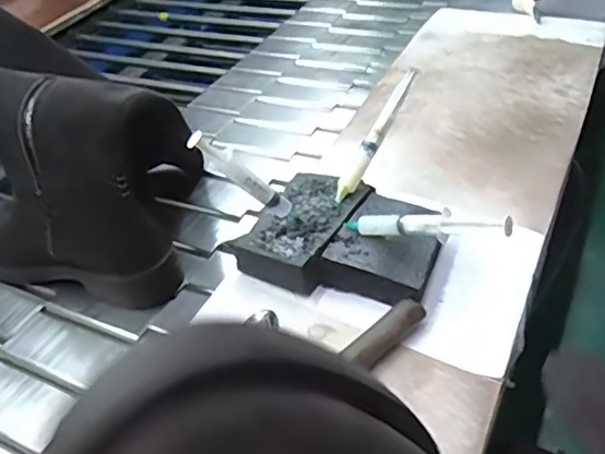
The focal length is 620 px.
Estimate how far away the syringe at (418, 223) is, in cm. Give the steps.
Opposite edges: (344, 224), (513, 223)
Actual span ~ 13.5 cm
Span in pixels = sqrt((513 - 344)**2 + (224 - 223)**2) = 169 px
Depth = focal length * actual span / span in pixels = 620 * 13.5 / 169 = 49.5 cm
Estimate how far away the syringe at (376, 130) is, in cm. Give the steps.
Opposite edges: (410, 69), (337, 202)
Actual span ~ 14.2 cm
Span in pixels = sqrt((410 - 337)**2 + (202 - 69)**2) = 152 px
Depth = focal length * actual span / span in pixels = 620 * 14.2 / 152 = 57.9 cm
